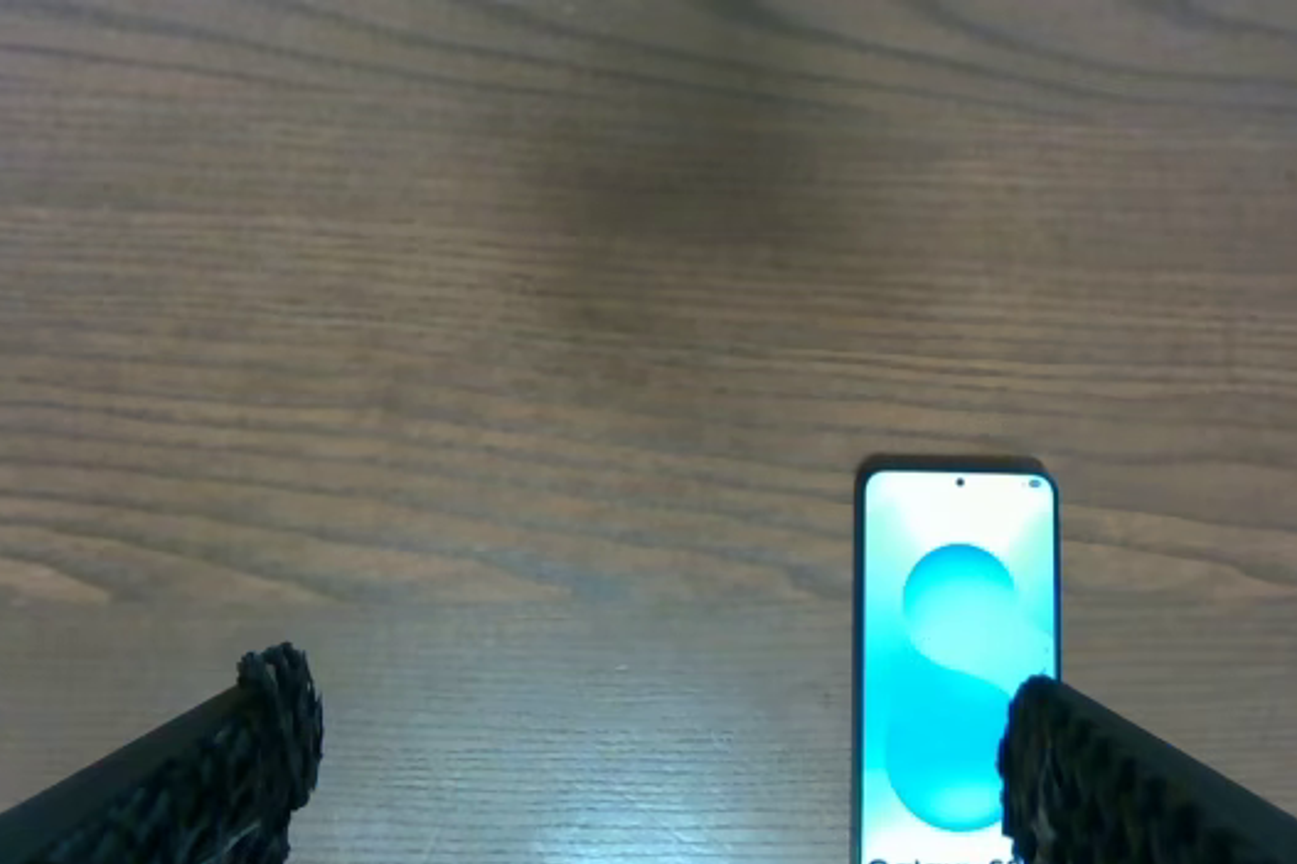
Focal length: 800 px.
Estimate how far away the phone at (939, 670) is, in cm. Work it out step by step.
True size ≈ 7.3 cm
Endpoints: (856, 670), (1056, 672)
Size in the image = √((1056 − 856)² + (672 − 670)²) = 200 px
Distance = focal length × true size / size in the image = 800 × 7.3 / 200 = 29.2 cm
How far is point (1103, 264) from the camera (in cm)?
31.3
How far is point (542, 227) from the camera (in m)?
0.299
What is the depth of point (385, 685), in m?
0.282
